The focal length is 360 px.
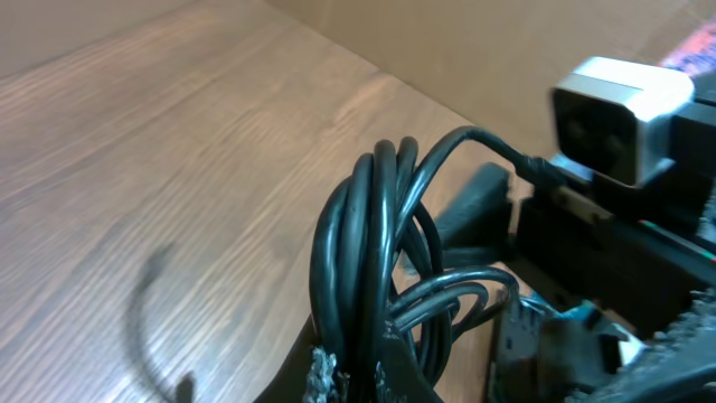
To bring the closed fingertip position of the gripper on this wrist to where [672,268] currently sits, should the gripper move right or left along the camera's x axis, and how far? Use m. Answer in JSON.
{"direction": "right", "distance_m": 0.123}

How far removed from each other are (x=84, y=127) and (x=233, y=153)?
0.621 feet

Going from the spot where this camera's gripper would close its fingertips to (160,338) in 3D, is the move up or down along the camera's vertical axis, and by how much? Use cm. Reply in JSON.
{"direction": "down", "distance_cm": 10.5}

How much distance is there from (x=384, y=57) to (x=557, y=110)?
703 millimetres

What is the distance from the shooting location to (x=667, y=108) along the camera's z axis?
12.1 centimetres

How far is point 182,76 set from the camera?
1.950ft

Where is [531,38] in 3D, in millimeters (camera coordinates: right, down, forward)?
(321, -304, 672)

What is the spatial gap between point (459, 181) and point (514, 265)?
0.472 m

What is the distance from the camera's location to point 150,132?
0.507 metres

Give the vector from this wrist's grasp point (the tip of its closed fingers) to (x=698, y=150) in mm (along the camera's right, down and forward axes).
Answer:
(120, -52, 31)

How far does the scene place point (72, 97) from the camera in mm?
496

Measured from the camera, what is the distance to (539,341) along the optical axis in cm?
36.7

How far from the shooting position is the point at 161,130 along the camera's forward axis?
51.6 cm

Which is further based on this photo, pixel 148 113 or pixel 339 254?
pixel 148 113

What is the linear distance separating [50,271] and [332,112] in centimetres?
46.9

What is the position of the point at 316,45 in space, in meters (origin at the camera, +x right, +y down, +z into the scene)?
(-0.094, -0.340, 0.789)

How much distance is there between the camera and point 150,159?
1.581 feet

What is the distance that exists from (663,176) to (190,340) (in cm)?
40.6

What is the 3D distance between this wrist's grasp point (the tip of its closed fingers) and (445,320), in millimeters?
46

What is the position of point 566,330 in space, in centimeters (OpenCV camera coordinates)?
(20.6, 12.8, 35.8)

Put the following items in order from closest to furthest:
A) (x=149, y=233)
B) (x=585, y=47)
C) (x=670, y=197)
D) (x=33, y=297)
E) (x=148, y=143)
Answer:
(x=670, y=197), (x=33, y=297), (x=149, y=233), (x=148, y=143), (x=585, y=47)

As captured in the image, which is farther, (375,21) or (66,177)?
(375,21)

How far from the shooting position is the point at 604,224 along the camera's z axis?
0.543 feet

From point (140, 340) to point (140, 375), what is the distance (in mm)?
33

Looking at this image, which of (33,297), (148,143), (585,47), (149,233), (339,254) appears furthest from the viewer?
(585,47)

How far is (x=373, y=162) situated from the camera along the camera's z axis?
97 millimetres

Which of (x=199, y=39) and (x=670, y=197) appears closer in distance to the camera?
(x=670, y=197)
